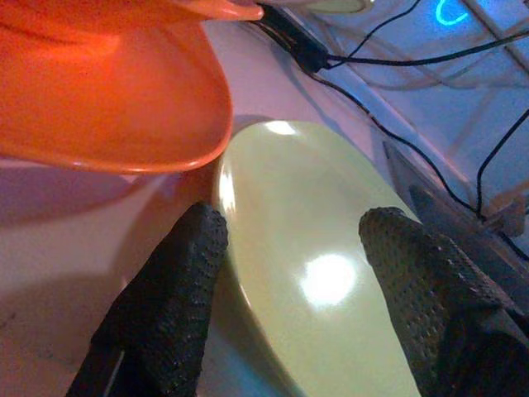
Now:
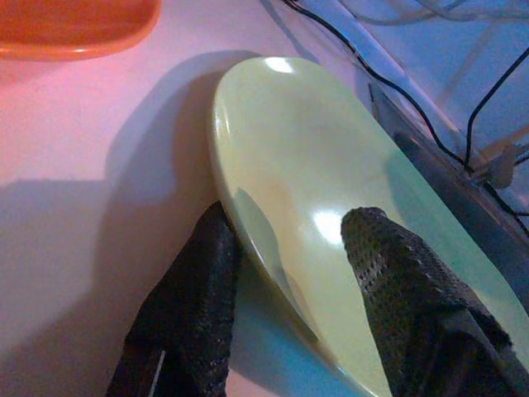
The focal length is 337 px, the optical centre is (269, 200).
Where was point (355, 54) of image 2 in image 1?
[369, 115]
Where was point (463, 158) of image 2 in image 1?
[475, 207]
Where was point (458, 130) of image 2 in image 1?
[468, 181]
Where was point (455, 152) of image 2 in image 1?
[467, 202]
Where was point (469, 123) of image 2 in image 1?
[478, 175]
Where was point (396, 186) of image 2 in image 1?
hidden
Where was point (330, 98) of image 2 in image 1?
[354, 161]
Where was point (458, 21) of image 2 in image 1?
[460, 86]
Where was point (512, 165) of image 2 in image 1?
[524, 214]
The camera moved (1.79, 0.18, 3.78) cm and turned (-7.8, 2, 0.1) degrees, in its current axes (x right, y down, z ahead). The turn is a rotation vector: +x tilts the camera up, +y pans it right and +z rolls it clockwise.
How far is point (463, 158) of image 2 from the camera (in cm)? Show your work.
In image 1: (475, 207)
Lens distortion: small
Corrected for the turn = (475, 207) rotated by (7.8, -2, -0.1) degrees = (460, 161)
Parallax in x = 460 - 463 = -3 px, too small to triangulate
Depth by eye: about 56.0 cm
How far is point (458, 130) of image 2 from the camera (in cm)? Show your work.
In image 1: (468, 181)
Lens distortion: small
Corrected for the turn = (468, 181) rotated by (7.8, -2, -0.1) degrees = (456, 135)
Parallax in y = 135 - 130 = 5 px, too small to triangulate
Depth by eye: about 54.6 cm
